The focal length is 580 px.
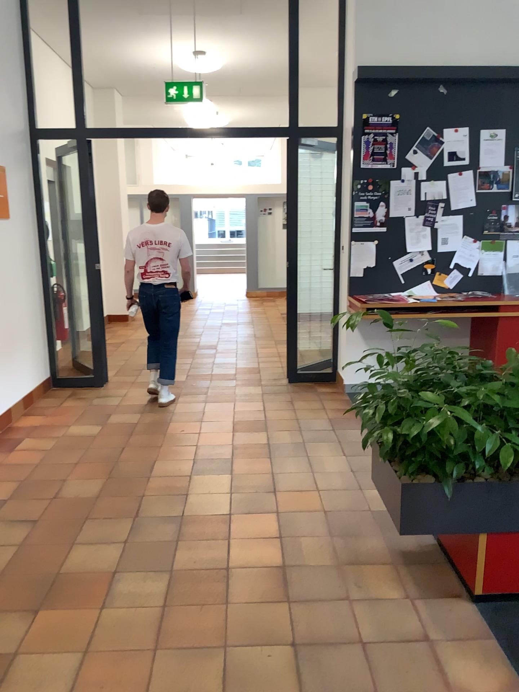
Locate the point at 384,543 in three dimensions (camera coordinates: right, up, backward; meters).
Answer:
(0.60, -0.97, -2.74)

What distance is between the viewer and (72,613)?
2.28 metres

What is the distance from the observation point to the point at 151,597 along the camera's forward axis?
7.79 ft

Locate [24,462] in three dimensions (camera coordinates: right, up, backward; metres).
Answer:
(-1.52, -0.80, -3.74)

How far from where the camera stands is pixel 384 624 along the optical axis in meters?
2.20

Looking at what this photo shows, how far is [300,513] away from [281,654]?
39.9 inches

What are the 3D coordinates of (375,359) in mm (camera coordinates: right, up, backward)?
(539, -97, -2646)

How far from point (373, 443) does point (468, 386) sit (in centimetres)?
44

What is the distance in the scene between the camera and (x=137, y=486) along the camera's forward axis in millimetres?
3379

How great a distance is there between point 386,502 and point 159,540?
1125 mm

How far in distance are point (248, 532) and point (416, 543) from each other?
805 mm

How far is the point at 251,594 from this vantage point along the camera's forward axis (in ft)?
7.81

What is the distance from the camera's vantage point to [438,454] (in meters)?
2.25

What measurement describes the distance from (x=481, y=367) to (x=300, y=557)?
1.19m

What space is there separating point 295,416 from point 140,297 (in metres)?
1.62

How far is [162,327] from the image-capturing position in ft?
15.8

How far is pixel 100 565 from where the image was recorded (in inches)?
103

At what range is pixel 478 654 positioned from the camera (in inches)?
80.4
